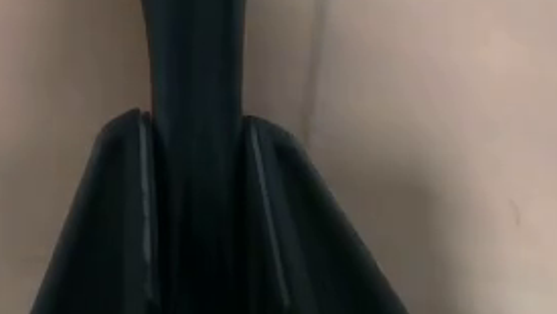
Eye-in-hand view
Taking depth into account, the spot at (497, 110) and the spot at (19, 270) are 129 mm apart.
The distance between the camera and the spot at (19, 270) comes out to 146 mm.
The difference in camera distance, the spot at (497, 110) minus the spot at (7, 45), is 25 mm.
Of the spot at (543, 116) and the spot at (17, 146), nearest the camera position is the spot at (17, 146).
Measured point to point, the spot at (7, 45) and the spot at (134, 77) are 35 mm apart.
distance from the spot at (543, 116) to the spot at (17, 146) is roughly 137 mm
